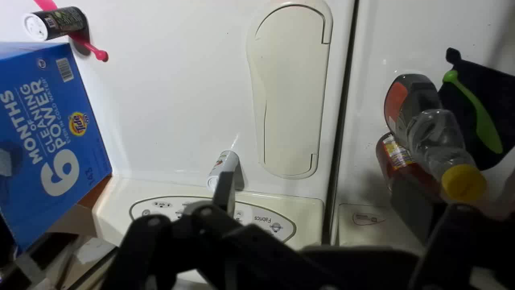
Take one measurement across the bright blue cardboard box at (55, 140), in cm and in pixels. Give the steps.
Real size ≈ 31.7 cm
Edge pixels: (55, 43), (55, 220)
Apparent size = 220 - 43 = 177 px
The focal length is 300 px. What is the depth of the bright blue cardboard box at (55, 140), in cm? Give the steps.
Depth = focal length × real size / apparent size = 300 × 31.7 / 177 = 53.7 cm
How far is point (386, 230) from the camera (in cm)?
56.8
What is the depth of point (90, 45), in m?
0.55
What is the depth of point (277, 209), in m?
0.60
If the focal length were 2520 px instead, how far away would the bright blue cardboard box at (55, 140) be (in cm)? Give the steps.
Depth = focal length × real size / apparent size = 2520 × 31.7 / 177 = 451.3 cm
